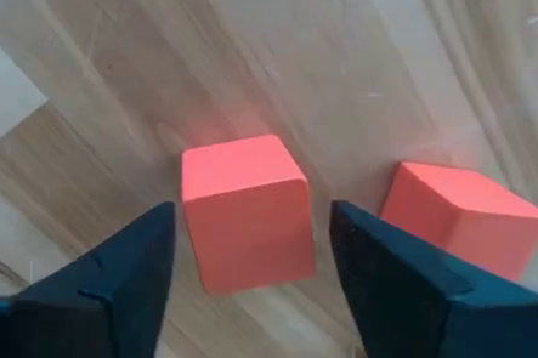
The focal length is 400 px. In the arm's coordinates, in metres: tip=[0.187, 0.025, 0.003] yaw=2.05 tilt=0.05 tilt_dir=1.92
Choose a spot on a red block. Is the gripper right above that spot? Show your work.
Red block: at (245, 192)
Going straight down, the gripper lands at: (258, 217)
Offset right in the picture ≈ -0.005 m
Offset up in the picture ≈ 0.014 m
Picture right, in the arm's axes = (cos(yaw), sin(yaw)) = (cos(2.05), sin(2.05)) = (-0.461, 0.887)
Picture up, in the arm's axes = (-sin(yaw), cos(yaw)) = (-0.887, -0.461)
Move = offset right * picture right + offset up * picture up = -0.005 * (-0.461, 0.887) + 0.014 * (-0.887, -0.461) = (-0.010, -0.011) m
Target = tip + move = (0.187, 0.025) + (-0.010, -0.011) = (0.177, 0.014) m
Distance to move = sqrt((-0.010)^2 + (-0.011)^2) = 0.015 m
Lined up (within 0.02 m)? 0.015 < 0.02, so yes
